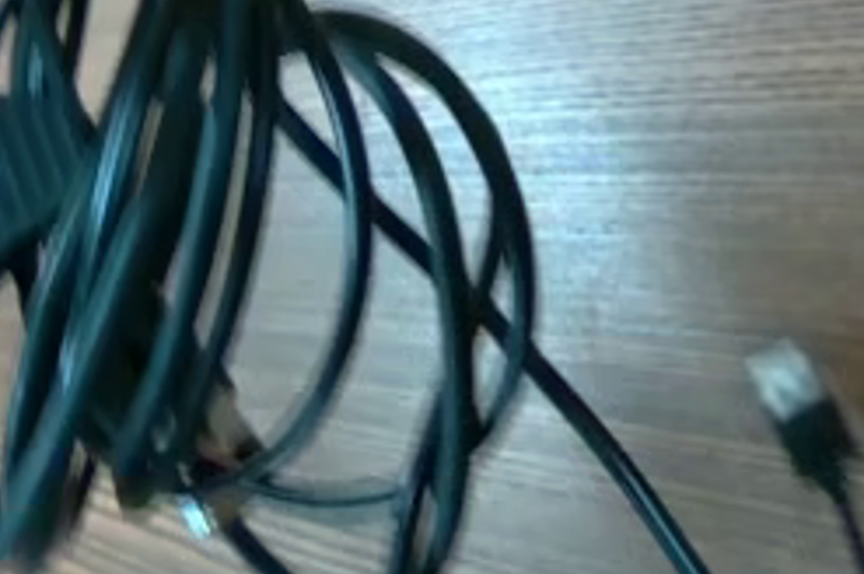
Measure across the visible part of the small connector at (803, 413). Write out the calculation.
True size ≈ 3.6 cm
Edges: (769, 347), (845, 492)
Size in the image = √((845 - 769)² + (492 - 347)²) = 164 px
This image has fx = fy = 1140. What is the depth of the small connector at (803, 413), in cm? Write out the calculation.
Distance from the camera = focal length × true size / size in the image = 1140 × 3.6 / 164 = 25.0 cm
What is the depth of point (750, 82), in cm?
27.9
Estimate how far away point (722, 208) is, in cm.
28.0
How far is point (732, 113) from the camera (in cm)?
28.2
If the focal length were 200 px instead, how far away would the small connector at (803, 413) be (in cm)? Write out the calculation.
Distance from the camera = focal length × true size / size in the image = 200 × 3.6 / 164 = 4.4 cm
